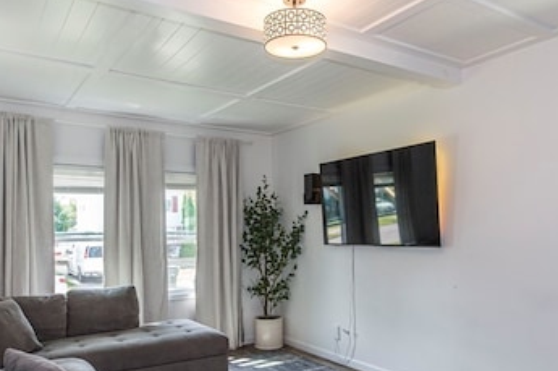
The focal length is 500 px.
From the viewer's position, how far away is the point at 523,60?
3290mm

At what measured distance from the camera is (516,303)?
3221 mm

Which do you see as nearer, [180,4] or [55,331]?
[180,4]

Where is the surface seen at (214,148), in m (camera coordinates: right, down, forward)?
(-0.70, -0.39, 5.58)

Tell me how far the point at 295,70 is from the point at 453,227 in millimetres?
1656

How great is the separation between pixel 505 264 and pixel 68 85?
3.54m

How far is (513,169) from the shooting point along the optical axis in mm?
3308

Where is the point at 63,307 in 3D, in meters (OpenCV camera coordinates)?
(-1.78, 1.02, 4.15)

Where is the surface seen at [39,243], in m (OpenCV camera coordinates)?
(-2.14, 0.54, 4.55)

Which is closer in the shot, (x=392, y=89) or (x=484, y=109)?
(x=484, y=109)

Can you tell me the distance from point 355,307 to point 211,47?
2.72 meters

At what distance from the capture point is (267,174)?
6.00 metres

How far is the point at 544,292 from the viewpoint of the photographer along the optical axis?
10.1ft

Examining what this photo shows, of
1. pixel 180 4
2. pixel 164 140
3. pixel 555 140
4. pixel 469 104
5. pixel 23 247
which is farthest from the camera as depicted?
pixel 164 140

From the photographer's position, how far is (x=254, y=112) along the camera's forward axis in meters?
4.97

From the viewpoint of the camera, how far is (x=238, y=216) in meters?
5.67

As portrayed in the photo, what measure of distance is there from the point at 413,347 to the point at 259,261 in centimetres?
213

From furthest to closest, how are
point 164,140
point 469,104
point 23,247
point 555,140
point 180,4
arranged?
point 164,140 > point 23,247 > point 469,104 > point 555,140 > point 180,4

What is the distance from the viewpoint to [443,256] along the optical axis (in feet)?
12.4

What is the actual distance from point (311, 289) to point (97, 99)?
2772 mm

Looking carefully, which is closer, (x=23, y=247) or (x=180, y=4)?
(x=180, y=4)

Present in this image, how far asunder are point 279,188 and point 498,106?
2.94 metres

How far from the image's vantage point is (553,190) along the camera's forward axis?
10.0 feet
